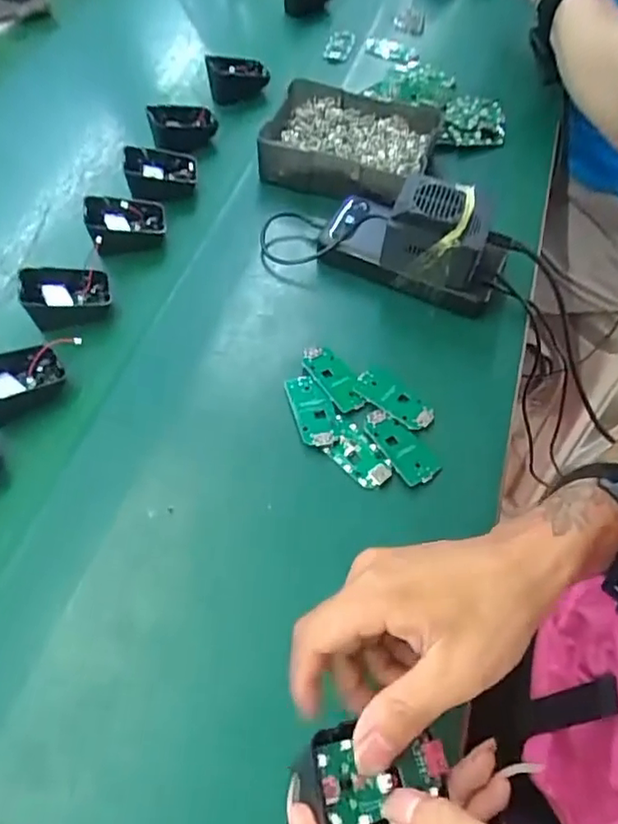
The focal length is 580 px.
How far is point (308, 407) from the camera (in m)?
0.43
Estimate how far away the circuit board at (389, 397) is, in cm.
44.5
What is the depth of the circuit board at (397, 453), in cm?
42.5
